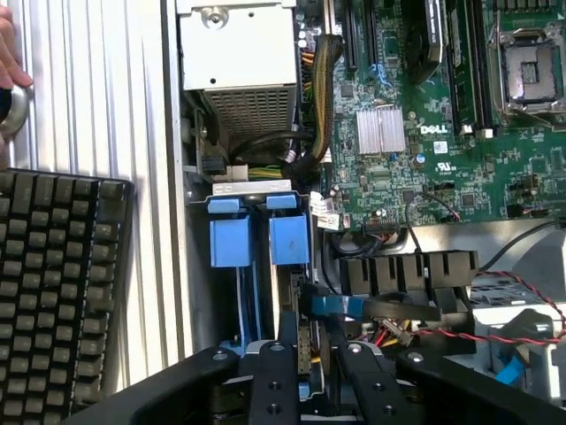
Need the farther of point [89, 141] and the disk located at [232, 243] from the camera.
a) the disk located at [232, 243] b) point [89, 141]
b
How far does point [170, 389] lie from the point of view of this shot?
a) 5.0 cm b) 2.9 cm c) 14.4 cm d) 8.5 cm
d
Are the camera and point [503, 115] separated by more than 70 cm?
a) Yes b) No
b
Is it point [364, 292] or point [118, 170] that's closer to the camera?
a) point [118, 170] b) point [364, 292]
b
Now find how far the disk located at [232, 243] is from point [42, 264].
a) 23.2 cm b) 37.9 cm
a
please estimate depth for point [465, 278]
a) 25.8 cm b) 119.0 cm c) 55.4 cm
a
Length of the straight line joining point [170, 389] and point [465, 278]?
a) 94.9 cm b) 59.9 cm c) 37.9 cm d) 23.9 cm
d
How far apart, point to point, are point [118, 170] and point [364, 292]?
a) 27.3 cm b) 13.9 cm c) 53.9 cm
a
